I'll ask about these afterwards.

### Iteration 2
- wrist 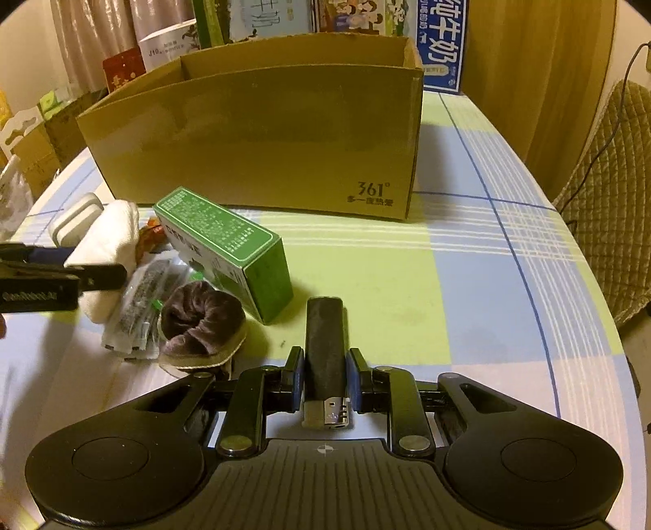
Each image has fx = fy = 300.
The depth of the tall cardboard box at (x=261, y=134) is 208 mm.
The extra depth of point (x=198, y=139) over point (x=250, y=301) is 41 mm.

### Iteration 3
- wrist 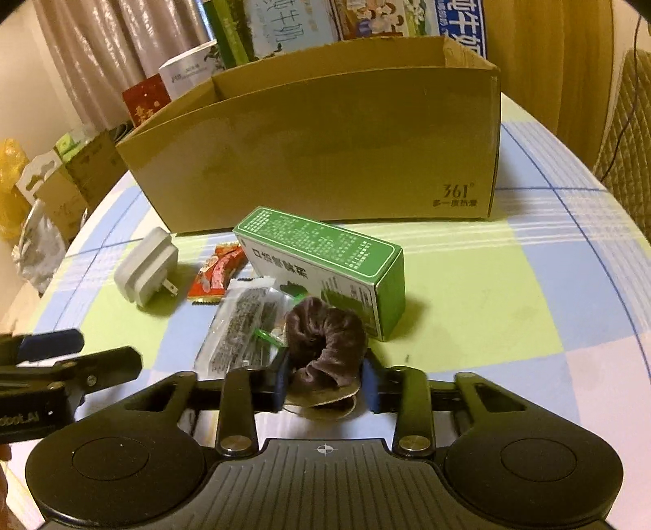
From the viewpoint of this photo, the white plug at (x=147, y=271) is 221 mm away.
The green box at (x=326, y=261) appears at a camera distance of 164 mm.
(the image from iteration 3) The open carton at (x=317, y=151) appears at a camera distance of 212 mm.
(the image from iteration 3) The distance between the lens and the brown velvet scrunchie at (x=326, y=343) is 138 mm.
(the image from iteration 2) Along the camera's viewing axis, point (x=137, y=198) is 291 mm out.
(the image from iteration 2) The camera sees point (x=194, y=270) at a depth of 220 mm.
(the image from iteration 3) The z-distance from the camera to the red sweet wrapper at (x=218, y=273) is 240 mm.
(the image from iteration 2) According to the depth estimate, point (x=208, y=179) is 254 mm from the camera.
